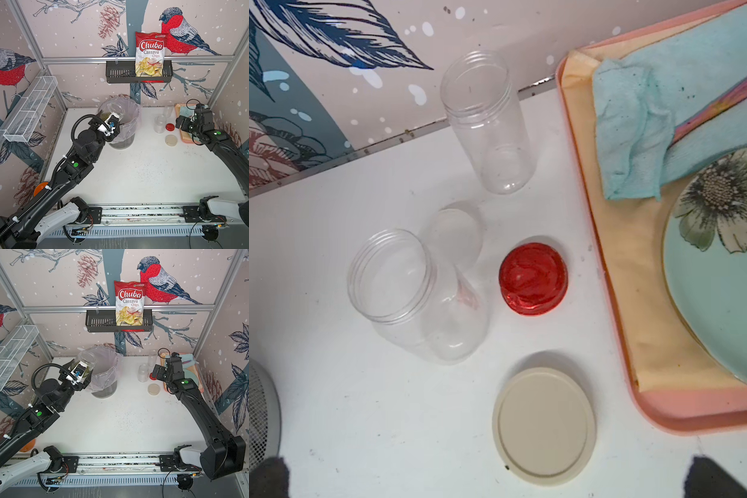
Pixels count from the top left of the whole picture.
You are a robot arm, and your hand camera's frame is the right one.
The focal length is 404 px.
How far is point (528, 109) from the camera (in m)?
0.467
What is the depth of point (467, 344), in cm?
34.2
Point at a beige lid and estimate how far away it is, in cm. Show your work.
Location: (545, 425)
Edges: (493, 428), (596, 424)
Span in pixels = √((596 − 493)² + (428 − 424)²) = 103 px
Real span ≈ 8.0 cm
Distance = focal length × real span ÷ span in pixels = 404 × 8.0 ÷ 103 = 31.4 cm
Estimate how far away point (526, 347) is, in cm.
35.5
